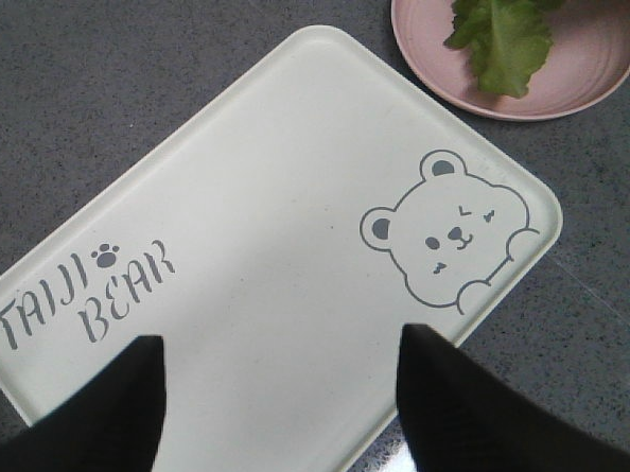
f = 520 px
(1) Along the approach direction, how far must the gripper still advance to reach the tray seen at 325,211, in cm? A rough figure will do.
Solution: 28 centimeters.
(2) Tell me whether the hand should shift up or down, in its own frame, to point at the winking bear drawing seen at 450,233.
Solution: Down.
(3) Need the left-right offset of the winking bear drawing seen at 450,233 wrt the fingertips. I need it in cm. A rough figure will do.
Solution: Right by 13 centimeters.
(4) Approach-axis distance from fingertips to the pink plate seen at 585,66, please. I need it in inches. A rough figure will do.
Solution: 13 inches.
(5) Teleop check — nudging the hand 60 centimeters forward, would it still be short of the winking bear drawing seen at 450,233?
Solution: Nope.
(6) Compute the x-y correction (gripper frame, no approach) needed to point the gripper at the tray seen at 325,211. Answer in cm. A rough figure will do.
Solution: Right by 4 centimeters / down by 6 centimeters.
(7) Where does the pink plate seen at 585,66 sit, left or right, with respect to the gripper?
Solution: Right.
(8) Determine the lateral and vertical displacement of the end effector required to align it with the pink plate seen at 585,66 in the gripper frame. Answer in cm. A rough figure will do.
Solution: Right by 25 centimeters / up by 4 centimeters.
